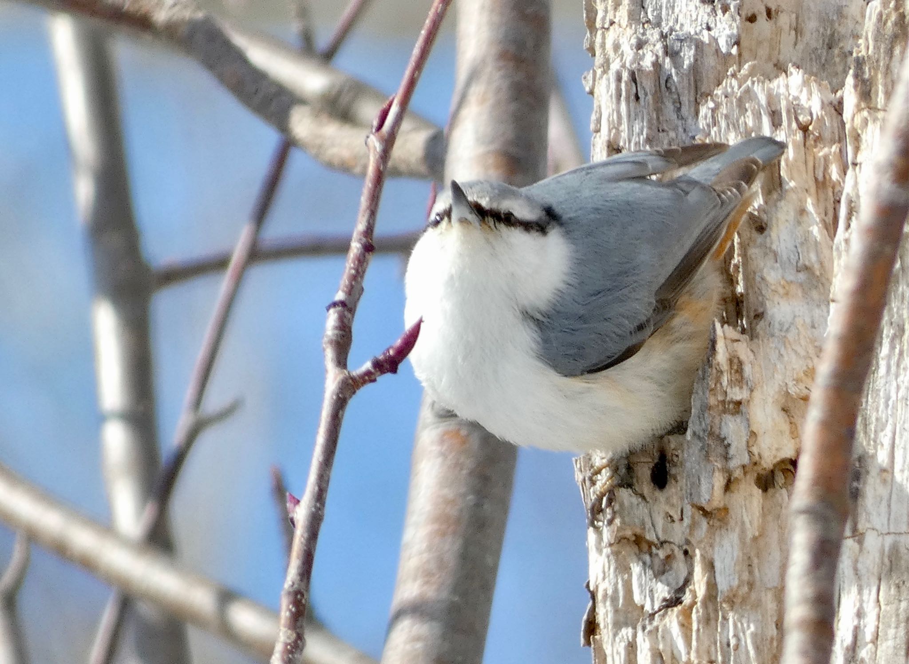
- the nuthatch depth: 431 mm
